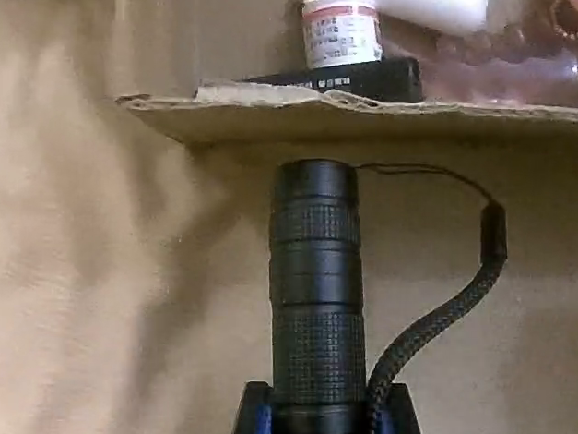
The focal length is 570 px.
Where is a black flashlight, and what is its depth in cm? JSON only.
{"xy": [315, 305], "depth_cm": 11.1}
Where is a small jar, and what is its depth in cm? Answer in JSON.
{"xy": [338, 28], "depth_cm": 17.2}
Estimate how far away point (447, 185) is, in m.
0.212
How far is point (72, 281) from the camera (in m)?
0.201
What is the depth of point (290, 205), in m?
0.117
